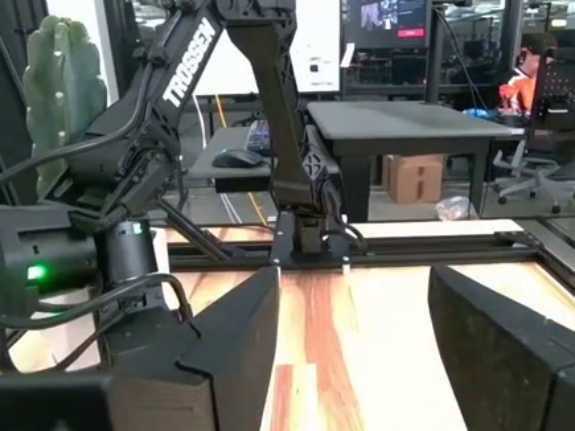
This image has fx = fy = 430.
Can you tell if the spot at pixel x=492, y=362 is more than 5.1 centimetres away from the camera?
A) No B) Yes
B

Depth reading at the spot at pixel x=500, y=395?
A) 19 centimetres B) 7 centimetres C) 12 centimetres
B

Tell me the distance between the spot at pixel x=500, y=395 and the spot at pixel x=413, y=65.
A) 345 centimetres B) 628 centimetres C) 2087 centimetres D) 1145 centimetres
A

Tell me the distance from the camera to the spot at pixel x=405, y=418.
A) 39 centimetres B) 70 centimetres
A

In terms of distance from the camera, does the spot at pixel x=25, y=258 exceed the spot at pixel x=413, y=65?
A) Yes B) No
B

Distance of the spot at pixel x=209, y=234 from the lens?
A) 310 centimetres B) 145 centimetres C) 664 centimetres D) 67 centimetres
D

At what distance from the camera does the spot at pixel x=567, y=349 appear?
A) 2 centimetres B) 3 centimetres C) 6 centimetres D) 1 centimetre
C

